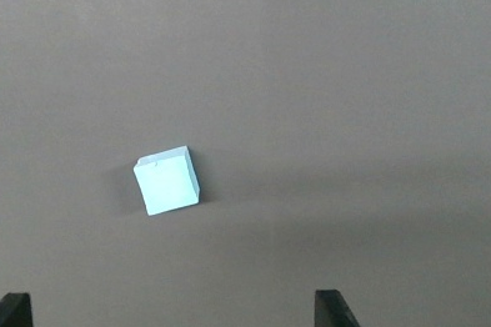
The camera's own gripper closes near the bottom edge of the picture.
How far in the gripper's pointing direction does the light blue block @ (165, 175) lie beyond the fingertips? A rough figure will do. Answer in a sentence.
The gripper's remaining advance to be level with the light blue block @ (165, 175) is 39 centimetres.
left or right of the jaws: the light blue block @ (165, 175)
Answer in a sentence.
Relative to the gripper, the light blue block @ (165, 175) is on the left.
